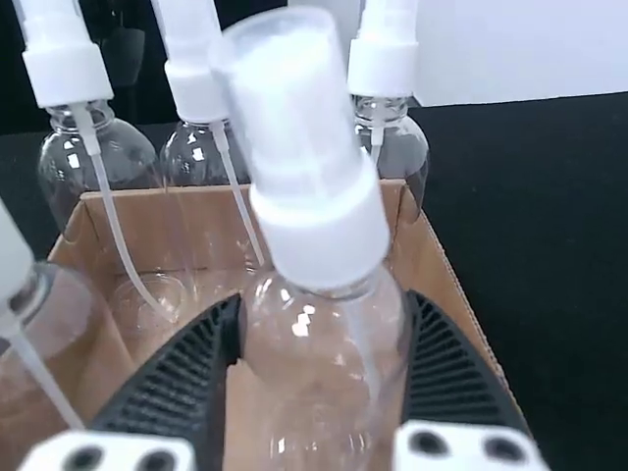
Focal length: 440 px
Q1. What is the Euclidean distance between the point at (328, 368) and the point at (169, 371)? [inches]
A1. 1.4

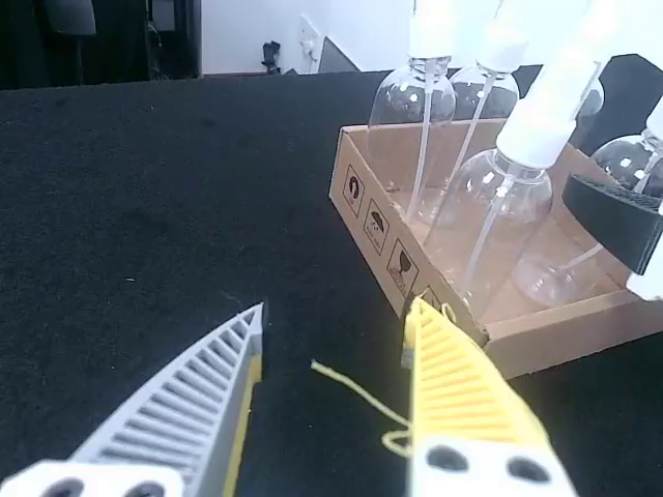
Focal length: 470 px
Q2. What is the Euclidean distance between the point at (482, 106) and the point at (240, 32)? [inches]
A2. 59.2

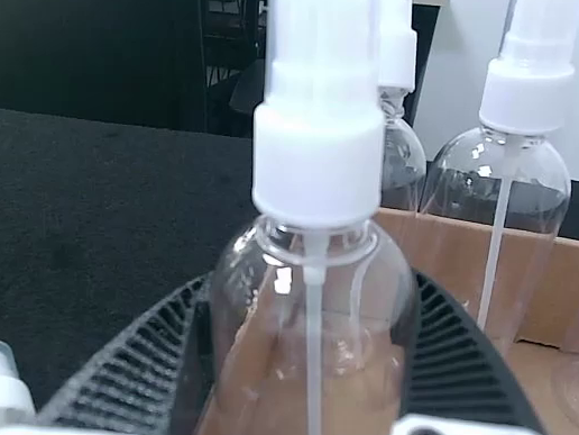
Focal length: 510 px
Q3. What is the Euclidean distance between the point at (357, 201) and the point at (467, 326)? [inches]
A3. 1.4

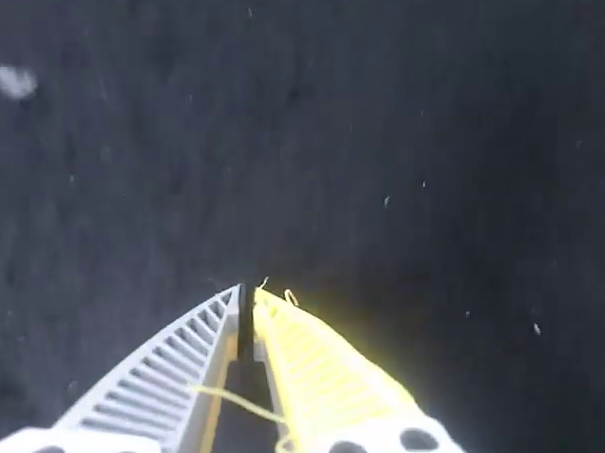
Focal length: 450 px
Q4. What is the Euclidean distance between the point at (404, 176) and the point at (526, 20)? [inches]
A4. 2.5

